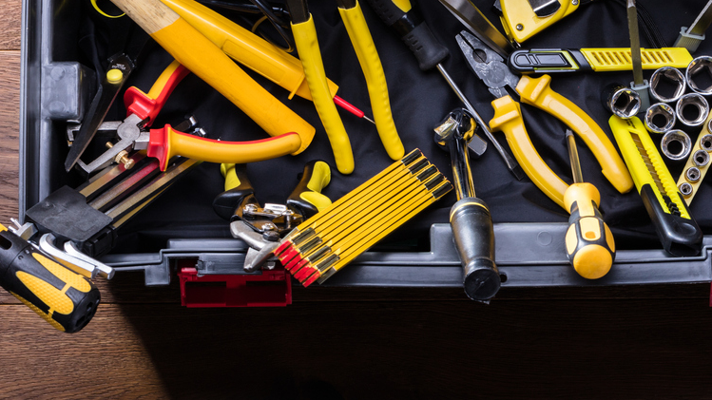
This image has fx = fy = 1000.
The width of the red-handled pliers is 2.8 in.
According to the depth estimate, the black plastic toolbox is 29.6 in from the camera.
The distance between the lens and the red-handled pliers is 26.6 in.
